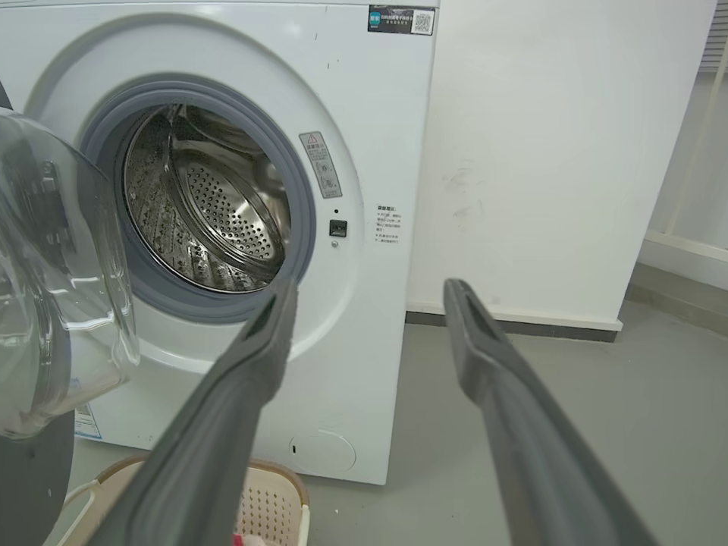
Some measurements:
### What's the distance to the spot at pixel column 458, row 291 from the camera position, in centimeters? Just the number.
10.4

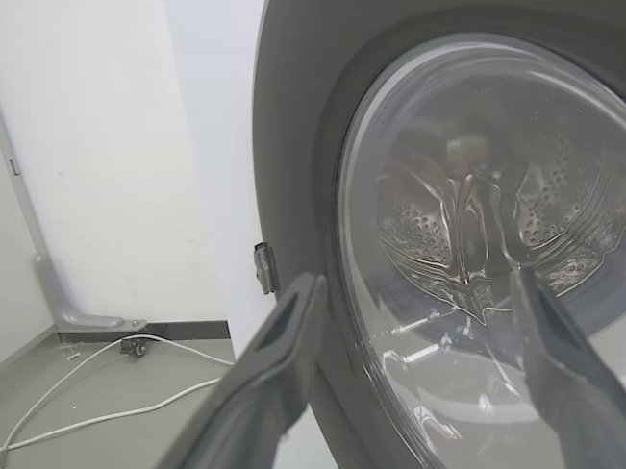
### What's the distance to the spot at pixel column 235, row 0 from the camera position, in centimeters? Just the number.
40.8

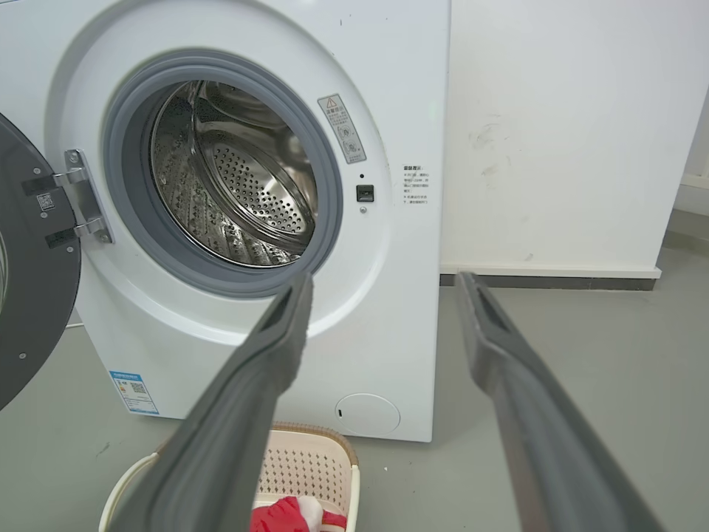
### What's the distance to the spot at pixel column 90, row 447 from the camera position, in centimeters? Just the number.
72.7

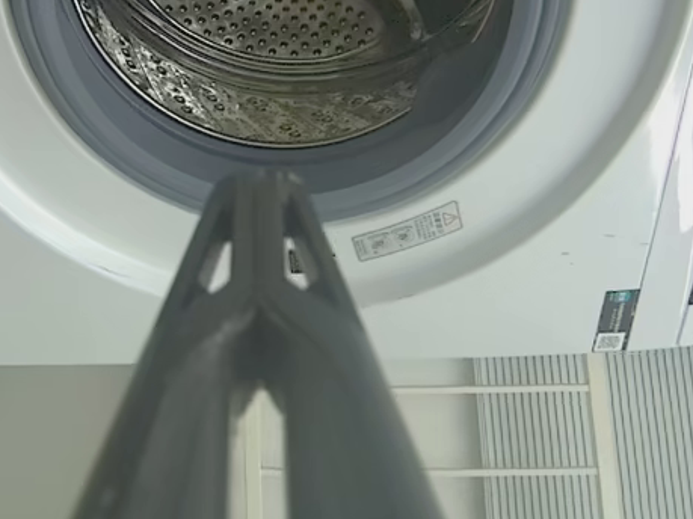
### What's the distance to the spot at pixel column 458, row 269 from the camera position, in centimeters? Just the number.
56.6

